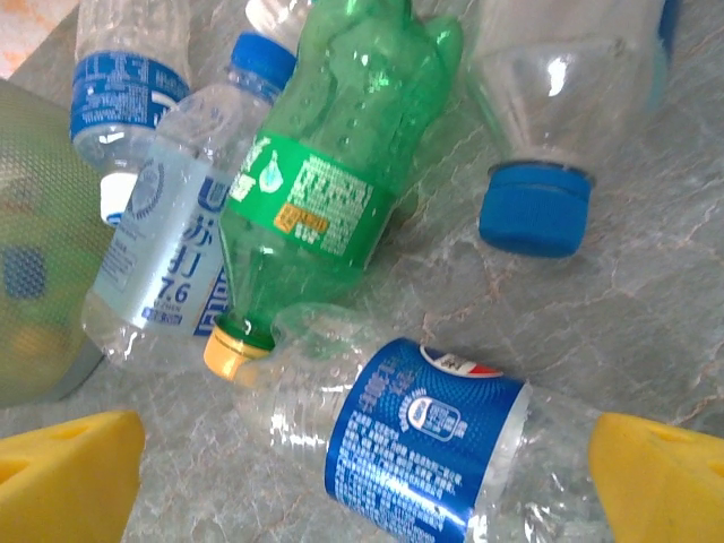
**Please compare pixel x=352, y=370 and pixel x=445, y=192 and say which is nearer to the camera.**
pixel x=352, y=370

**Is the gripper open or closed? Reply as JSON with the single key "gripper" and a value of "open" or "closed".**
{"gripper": "open"}

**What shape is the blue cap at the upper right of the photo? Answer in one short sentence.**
It is a short, round cylinder.

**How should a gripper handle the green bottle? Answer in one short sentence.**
Grip it gently around its middle, as the thin plastic could crumple if squeezed hard.

